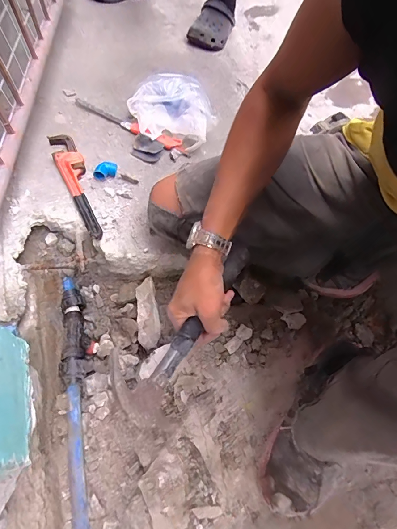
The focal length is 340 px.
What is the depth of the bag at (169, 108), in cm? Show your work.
Edge pixels: (127, 109), (211, 110)
Physical size across the view: about 20.0 cm
Apparent size = sqrt((211 - 127)^2 + (110 - 109)^2) = 84 px
Depth = focal length * physical size / apparent size = 340 * 20.0 / 84 = 81.0 cm
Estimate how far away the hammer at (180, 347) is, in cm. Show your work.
Edge pixels: (236, 243), (144, 427)
Physical size across the view: about 27.4 cm
Apparent size = sqrt((236 - 144)^2 + (427 - 243)^2) = 206 px
Depth = focal length * physical size / apparent size = 340 * 27.4 / 206 = 45.2 cm
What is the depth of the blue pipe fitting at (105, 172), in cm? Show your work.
Edge pixels: (93, 171), (117, 171)
Physical size across the view: about 5.0 cm
Apparent size = 117 - 93 = 24 px
Depth = focal length * physical size / apparent size = 340 * 5.0 / 24 = 70.8 cm
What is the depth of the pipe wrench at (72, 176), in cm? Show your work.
Edge pixels: (52, 136), (101, 239)
Physical size across the view: about 23.0 cm
Apparent size = sqrt((101 - 52)^2 + (239 - 136)^2) = 114 px
Depth = focal length * physical size / apparent size = 340 * 23.0 / 114 = 68.6 cm
